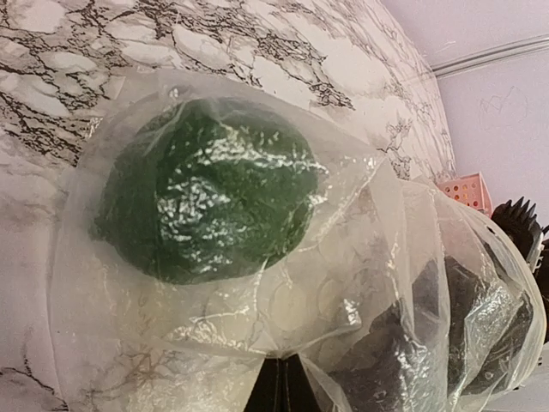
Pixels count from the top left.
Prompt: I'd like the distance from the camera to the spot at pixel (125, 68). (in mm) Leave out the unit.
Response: 111

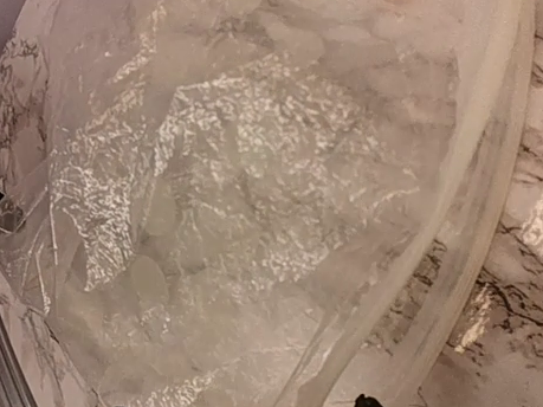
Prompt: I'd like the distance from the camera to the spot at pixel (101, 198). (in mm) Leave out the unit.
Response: 234

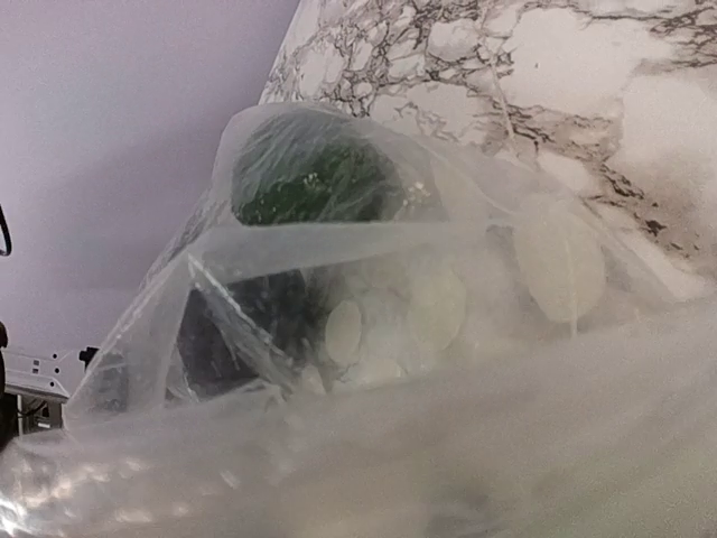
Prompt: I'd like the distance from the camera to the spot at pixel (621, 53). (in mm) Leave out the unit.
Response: 80

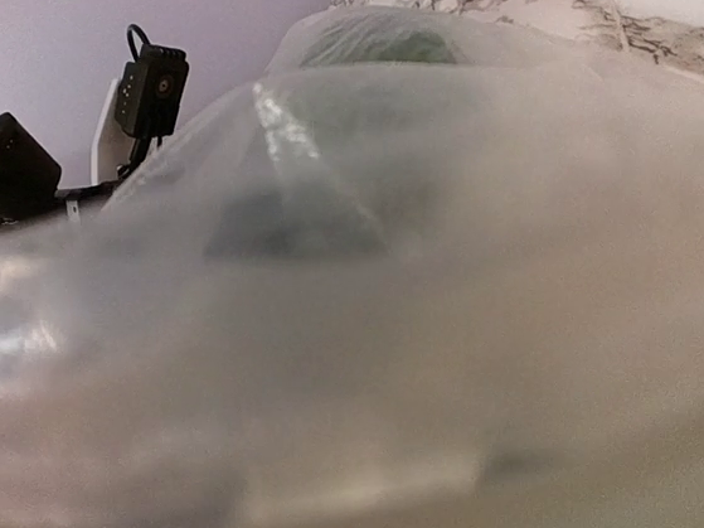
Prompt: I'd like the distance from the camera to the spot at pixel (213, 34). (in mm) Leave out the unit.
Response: 492

